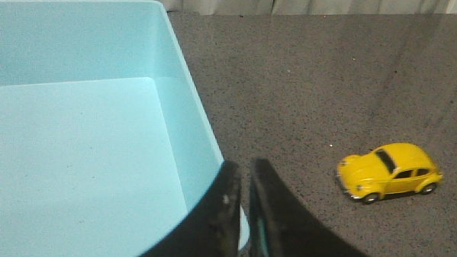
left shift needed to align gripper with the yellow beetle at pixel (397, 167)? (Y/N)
N

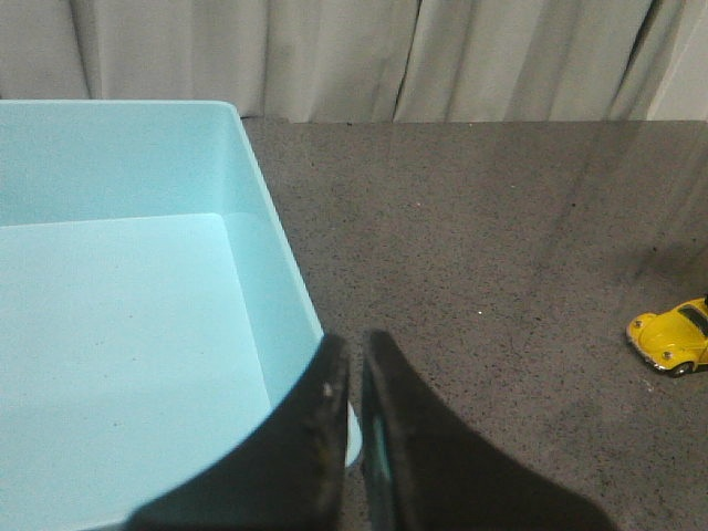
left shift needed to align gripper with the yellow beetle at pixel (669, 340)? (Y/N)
N

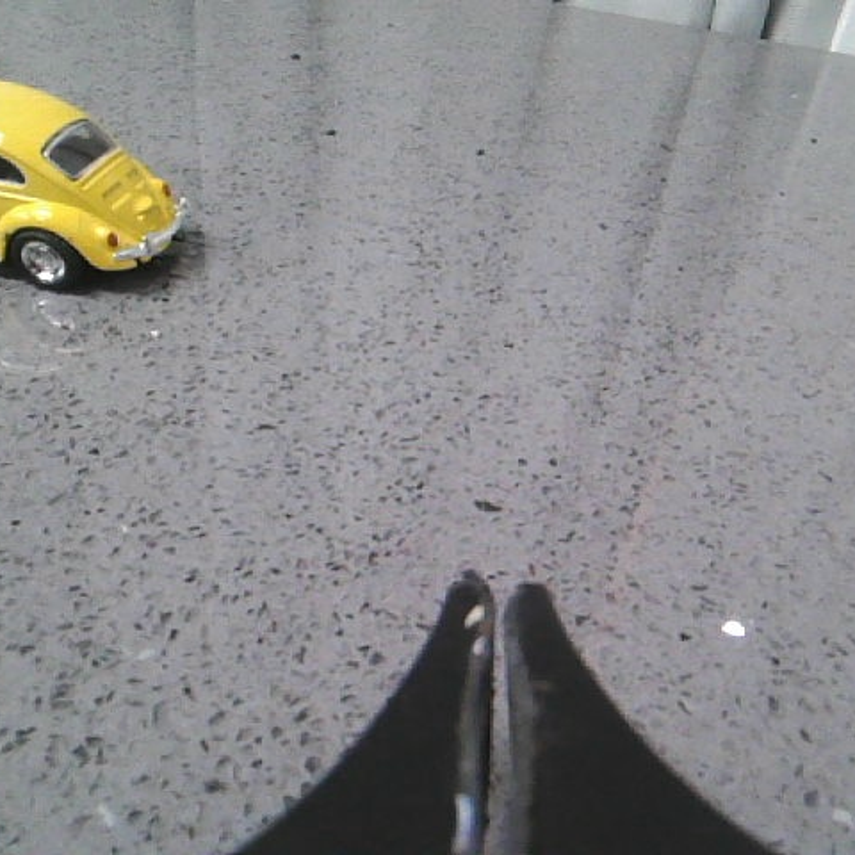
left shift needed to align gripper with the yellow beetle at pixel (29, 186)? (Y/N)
Y

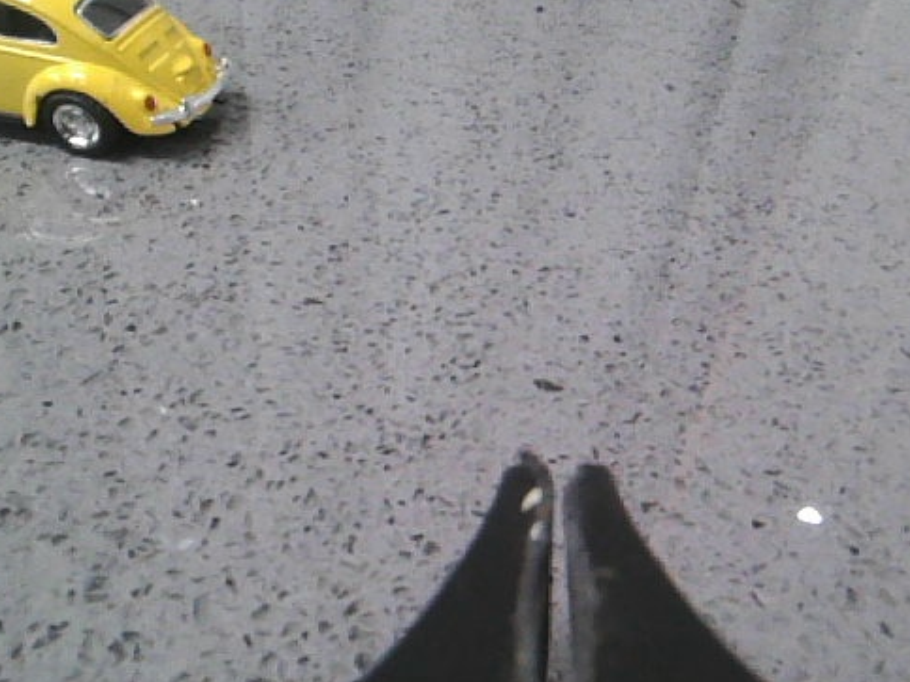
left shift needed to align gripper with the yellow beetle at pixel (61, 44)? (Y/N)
Y

